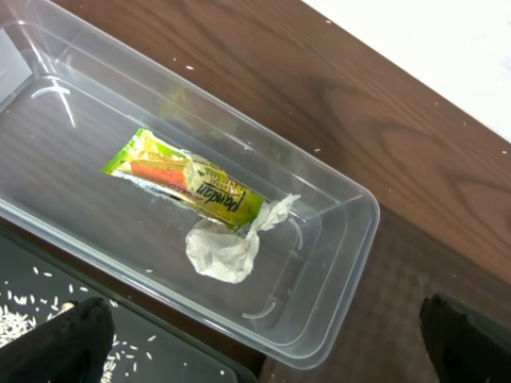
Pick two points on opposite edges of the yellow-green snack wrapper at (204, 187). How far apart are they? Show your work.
Real span ~ 13.4 cm
Edges: (122, 149), (258, 213)
Apparent span = sqrt((258 - 122)**2 + (213 - 149)**2) = 150 px
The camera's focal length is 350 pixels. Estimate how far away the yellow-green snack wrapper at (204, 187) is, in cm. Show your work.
Distance = focal length * real span / apparent span = 350 * 13.4 / 150 = 31.3 cm
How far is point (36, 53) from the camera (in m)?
0.29
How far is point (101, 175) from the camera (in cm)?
30.7
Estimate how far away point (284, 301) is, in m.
0.32
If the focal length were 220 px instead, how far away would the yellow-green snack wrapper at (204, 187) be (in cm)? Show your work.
Distance = focal length * real span / apparent span = 220 * 13.4 / 150 = 19.7 cm
